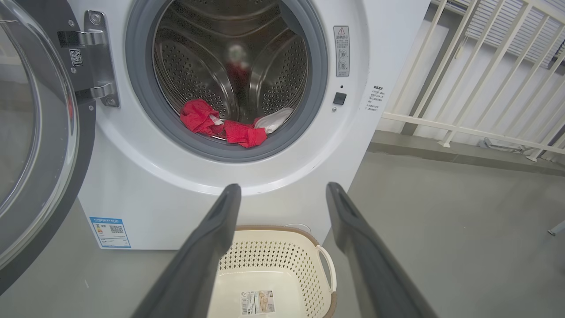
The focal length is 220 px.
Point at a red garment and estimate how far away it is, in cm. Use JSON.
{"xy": [197, 111], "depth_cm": 50.2}
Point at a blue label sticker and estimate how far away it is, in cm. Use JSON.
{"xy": [108, 226], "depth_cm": 50.1}
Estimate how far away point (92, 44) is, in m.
0.303
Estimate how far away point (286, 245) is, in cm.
56.9
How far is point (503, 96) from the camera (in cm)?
137.7
